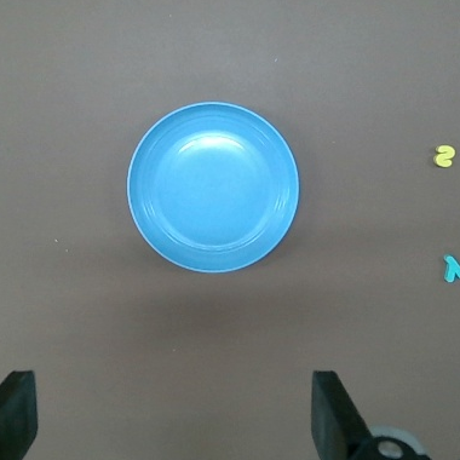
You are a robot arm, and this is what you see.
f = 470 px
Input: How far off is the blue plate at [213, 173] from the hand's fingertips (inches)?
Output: 16.0in
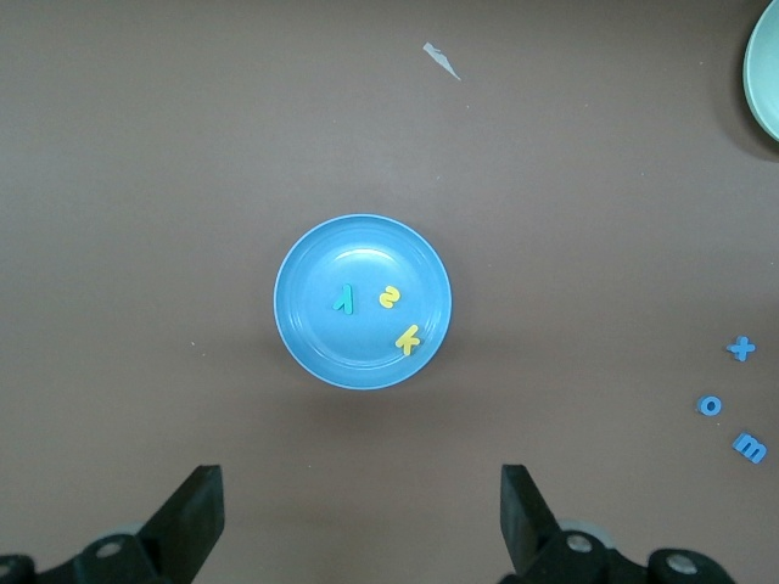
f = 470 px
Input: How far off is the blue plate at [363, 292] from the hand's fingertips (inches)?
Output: 15.3in
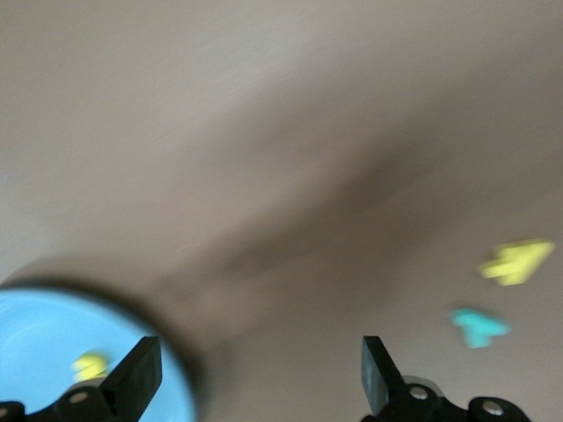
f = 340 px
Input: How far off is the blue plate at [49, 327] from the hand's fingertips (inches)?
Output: 7.1in
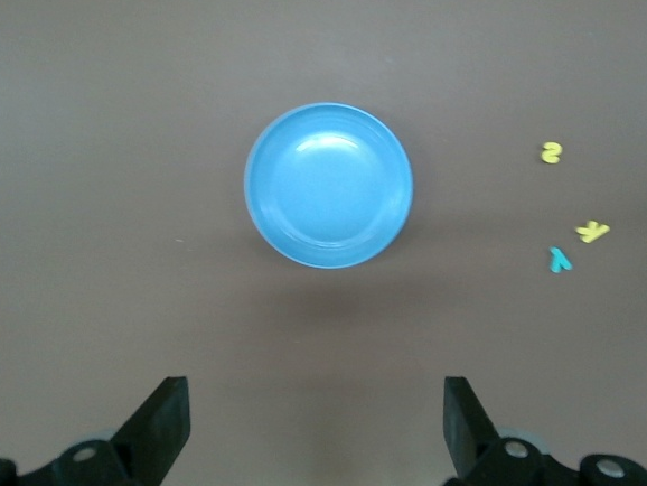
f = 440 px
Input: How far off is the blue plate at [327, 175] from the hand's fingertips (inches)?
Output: 15.3in
